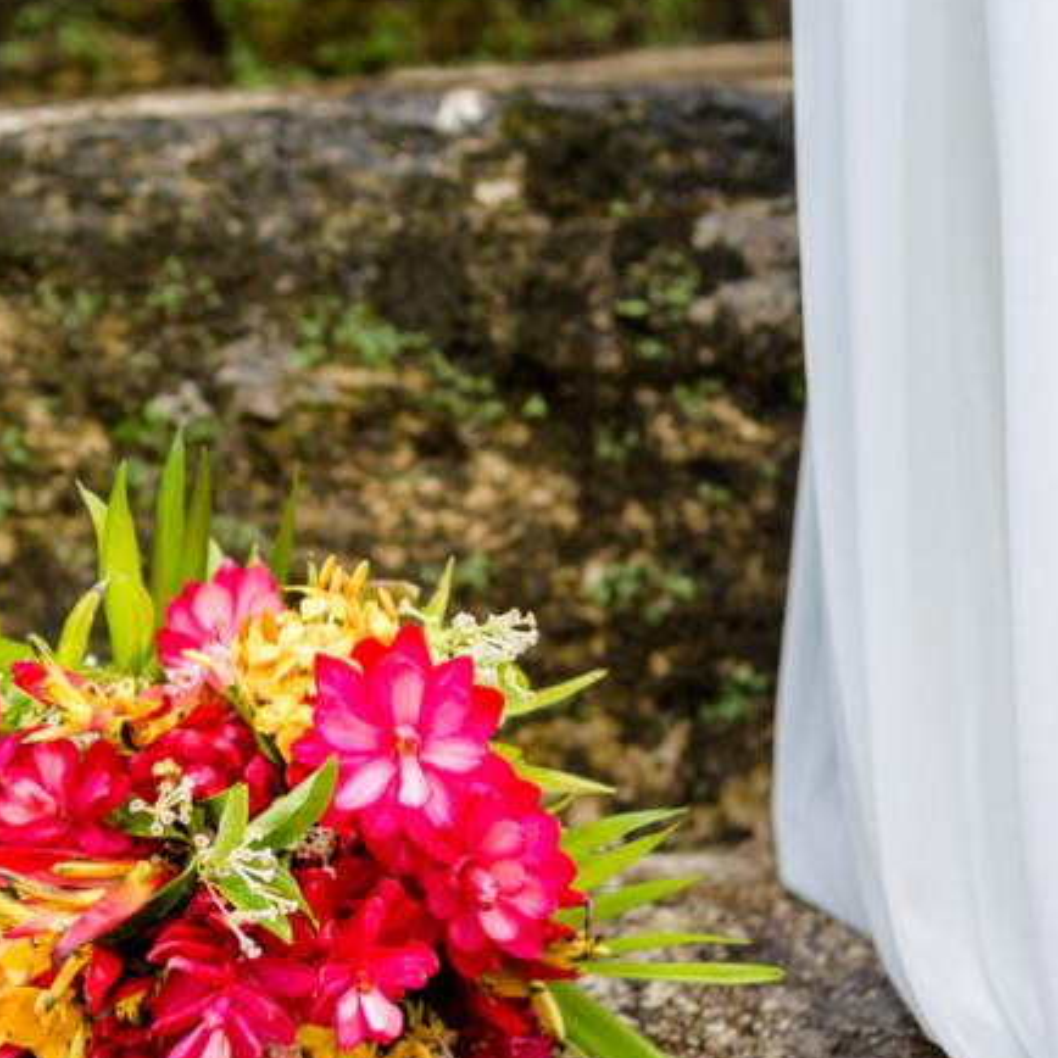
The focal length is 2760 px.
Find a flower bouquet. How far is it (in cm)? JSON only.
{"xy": [203, 866], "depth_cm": 98.7}
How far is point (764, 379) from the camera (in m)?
1.50
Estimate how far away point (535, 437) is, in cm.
151.4
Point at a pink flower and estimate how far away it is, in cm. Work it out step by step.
Location: (398, 734)
Opposite edges: (376, 837), (420, 630)
Apparent span = √((420 - 376)² + (837 - 630)²) = 212 px
Actual span ≈ 7.5 cm
Depth = focal length × actual span / apparent span = 2760 × 7.5 / 212 = 97.6 cm
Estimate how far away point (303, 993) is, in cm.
99.1
